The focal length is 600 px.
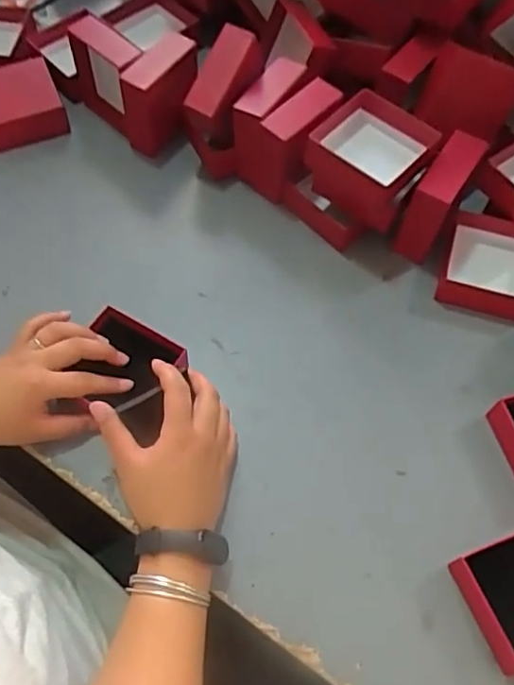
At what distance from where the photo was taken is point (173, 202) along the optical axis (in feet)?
2.246

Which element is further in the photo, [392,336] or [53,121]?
[53,121]

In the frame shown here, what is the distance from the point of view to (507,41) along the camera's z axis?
692 mm

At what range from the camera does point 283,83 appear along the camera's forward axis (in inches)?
25.16

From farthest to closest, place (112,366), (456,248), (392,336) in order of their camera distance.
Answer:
(456,248), (392,336), (112,366)

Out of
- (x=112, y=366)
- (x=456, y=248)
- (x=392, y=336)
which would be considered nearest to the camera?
(x=112, y=366)

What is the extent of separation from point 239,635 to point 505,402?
0.330 m

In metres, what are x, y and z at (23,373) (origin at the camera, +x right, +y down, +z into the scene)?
(-0.192, 0.026, 0.485)

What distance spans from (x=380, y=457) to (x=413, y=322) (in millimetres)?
143

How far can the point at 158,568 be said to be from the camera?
41.8cm

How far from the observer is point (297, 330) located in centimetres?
58.8

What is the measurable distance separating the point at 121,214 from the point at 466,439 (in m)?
0.428

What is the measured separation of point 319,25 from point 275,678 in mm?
687

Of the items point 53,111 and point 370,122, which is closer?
point 370,122

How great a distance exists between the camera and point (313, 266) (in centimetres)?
62.8

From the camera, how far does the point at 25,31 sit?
0.743 metres

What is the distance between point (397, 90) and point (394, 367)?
0.307m

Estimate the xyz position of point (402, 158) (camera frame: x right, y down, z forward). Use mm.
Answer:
(135, -170, 589)

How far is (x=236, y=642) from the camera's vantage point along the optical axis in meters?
0.568

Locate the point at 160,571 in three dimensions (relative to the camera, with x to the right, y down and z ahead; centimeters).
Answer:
(-6.9, 16.4, 41.8)

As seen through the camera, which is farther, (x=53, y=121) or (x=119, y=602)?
(x=53, y=121)

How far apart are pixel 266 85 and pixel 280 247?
0.163 meters

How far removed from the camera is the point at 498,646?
442mm
